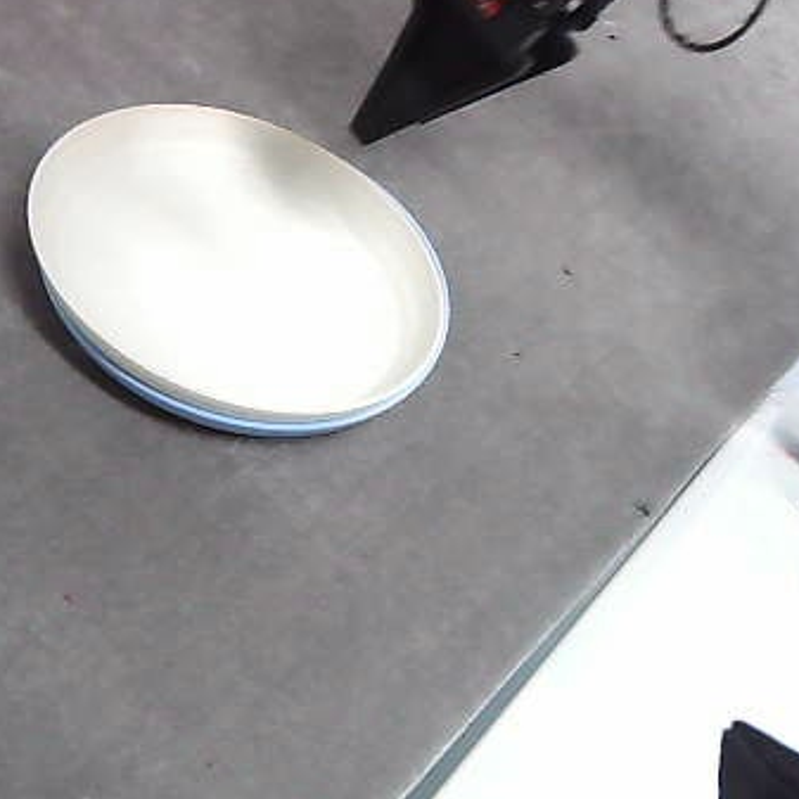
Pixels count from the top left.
Q: Are you pointing at the white plate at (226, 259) closely enough that the miss is under 30 mm?
(A) No (B) Yes
A: (A)
Q: How much does the wrist need to advance for the fingertips to be even with the white plate?
(A) 281 mm (B) 440 mm (C) 1081 mm (D) 690 mm
A: (B)
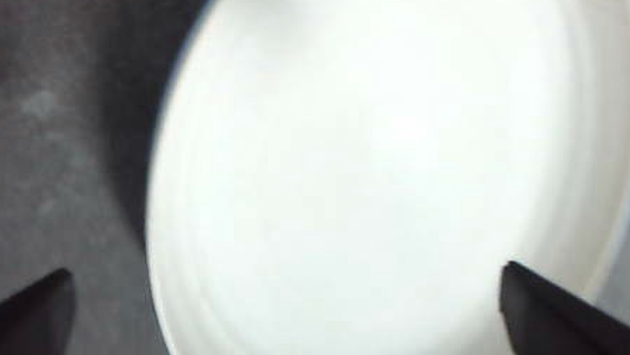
Q: Are you pointing at the white plate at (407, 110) closely enough that the miss is under 20 mm?
(A) Yes (B) No
A: (B)
Q: How much does the wrist need to advance for the fingertips to be even with the white plate?
(A) 28 mm (B) 110 mm (C) 55 mm
A: (B)
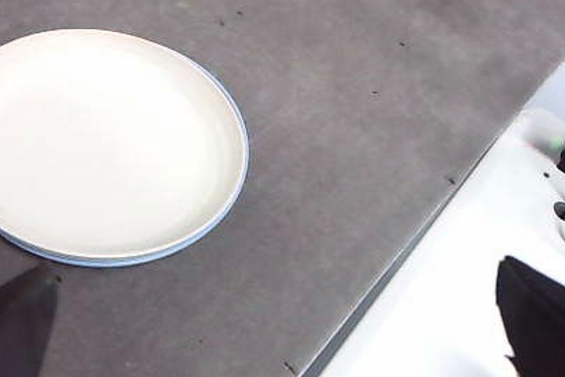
Q: How much does the wrist need to advance for the fingertips to be even with the white plate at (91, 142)?
(A) 329 mm (B) 94 mm (C) 176 mm
A: (A)
